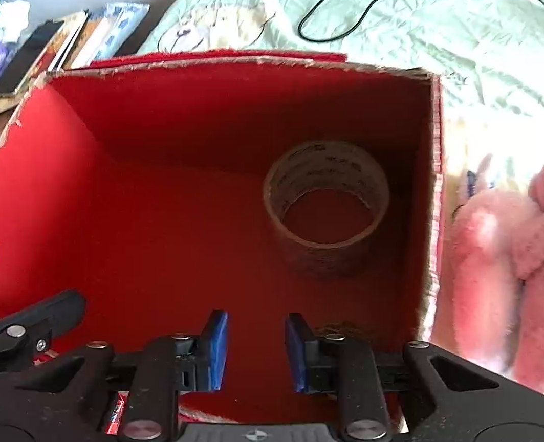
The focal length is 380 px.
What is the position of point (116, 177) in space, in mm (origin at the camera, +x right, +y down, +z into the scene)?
(-135, -39, 312)

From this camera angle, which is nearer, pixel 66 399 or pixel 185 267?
pixel 66 399

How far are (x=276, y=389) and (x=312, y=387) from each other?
0.14 meters

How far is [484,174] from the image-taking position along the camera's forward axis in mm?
261

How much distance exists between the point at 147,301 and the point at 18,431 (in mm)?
220

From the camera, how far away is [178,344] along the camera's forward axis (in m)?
0.09

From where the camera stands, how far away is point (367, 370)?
76 millimetres

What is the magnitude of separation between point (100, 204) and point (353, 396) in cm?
29.0

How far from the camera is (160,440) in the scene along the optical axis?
52 mm

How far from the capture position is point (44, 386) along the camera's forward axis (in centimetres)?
6.7

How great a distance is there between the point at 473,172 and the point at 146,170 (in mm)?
265

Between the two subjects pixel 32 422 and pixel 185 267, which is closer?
pixel 32 422

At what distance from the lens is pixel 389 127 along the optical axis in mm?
204

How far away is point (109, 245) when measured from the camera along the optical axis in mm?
284

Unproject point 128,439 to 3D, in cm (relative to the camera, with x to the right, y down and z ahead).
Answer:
(-2.4, 3.6, 5.2)

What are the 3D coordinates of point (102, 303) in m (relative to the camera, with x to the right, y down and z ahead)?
(-0.129, 0.062, 0.264)

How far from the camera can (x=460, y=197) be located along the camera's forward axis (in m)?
0.26

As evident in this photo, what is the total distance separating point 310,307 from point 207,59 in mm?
164

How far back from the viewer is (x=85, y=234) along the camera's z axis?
0.29 metres
